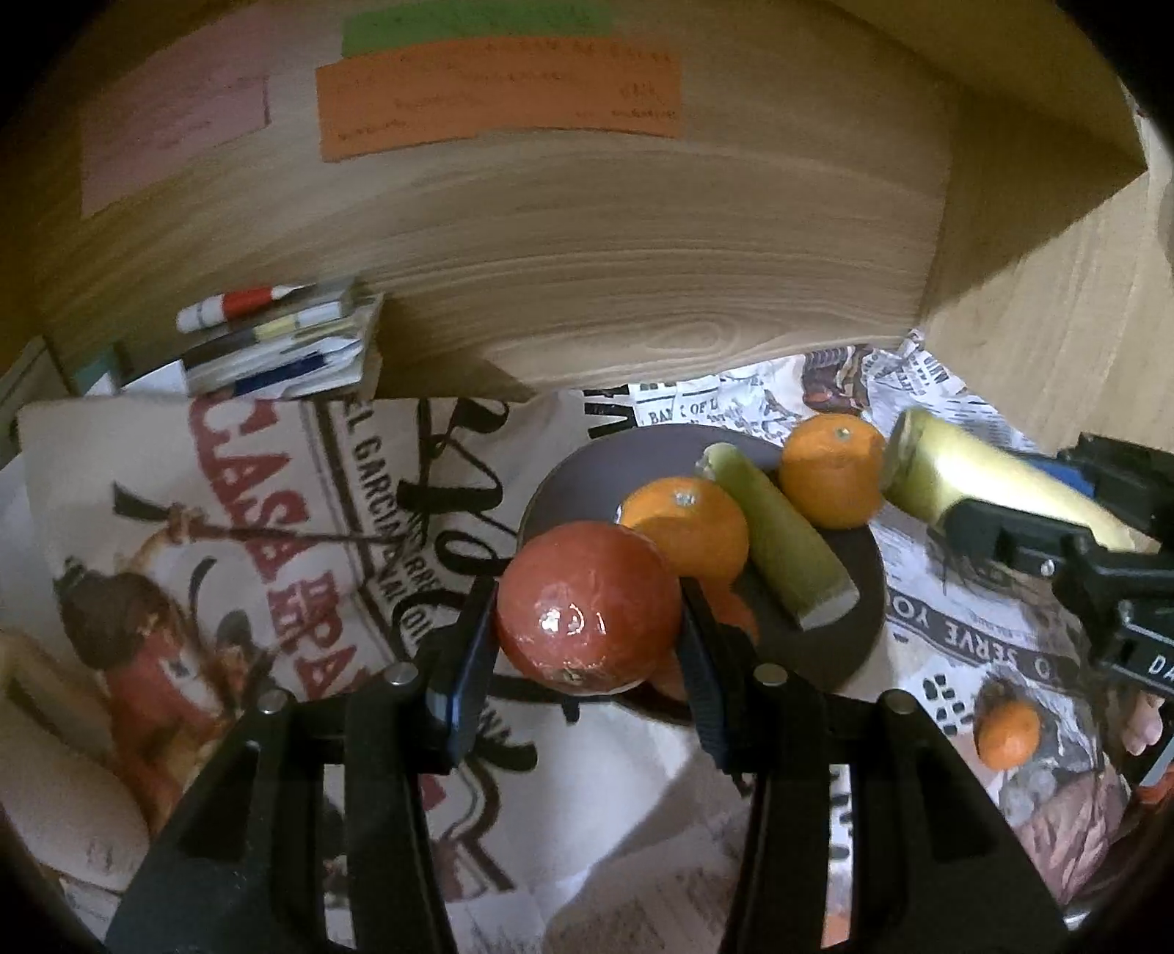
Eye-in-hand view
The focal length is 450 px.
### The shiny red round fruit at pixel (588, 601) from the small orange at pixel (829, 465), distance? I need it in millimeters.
164 mm

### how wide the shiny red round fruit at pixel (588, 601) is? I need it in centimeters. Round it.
4 cm

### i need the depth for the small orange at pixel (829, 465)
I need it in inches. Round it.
8 in

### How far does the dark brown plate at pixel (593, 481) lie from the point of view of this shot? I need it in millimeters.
255 mm

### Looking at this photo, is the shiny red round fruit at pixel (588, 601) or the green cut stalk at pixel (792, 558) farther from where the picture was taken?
the green cut stalk

